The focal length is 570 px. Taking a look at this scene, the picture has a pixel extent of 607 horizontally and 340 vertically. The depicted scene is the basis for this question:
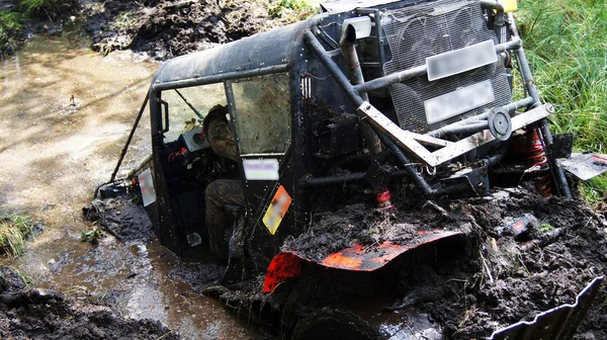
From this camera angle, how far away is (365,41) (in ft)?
11.1

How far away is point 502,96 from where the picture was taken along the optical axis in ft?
11.7

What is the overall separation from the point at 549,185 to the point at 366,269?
1.58m

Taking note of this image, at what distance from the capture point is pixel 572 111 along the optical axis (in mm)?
5395

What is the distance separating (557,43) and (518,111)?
280cm

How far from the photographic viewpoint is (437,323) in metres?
2.58

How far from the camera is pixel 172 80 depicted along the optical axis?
14.5ft

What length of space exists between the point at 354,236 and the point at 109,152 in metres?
5.85

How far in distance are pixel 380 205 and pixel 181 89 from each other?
2.12 m

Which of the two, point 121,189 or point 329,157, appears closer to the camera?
point 329,157

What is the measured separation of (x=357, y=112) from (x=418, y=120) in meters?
0.45

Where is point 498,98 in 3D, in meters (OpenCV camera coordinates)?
(1.21, -0.44, 3.56)

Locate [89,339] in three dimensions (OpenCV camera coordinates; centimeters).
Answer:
(-129, 102, 346)

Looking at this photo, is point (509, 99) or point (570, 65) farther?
point (570, 65)

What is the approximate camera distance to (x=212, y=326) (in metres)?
4.20

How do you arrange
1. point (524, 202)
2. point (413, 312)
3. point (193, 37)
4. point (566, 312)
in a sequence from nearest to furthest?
point (566, 312) → point (413, 312) → point (524, 202) → point (193, 37)

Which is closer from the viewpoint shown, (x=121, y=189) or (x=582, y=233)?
(x=582, y=233)

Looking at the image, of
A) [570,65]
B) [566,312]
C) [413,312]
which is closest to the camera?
[566,312]

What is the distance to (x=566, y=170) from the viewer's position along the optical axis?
11.2ft

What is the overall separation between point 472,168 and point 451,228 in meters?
0.60

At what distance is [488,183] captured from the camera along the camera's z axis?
3236 mm

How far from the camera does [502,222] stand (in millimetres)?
2939

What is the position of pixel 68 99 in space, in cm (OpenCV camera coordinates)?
(-388, -116, 943)
